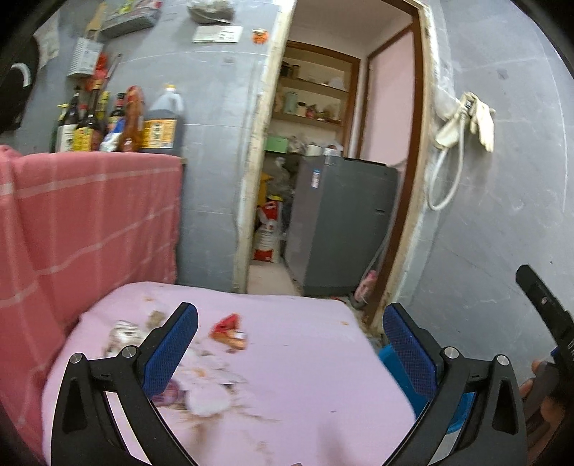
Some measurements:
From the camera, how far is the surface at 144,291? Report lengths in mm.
~311 mm.
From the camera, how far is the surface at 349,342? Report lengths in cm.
~30.2 cm.
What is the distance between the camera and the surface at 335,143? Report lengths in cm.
~192.4 cm.
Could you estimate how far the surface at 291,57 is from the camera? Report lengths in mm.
~1607 mm.
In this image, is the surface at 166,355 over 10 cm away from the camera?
Nope.
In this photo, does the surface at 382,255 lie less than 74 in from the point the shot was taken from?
Yep.
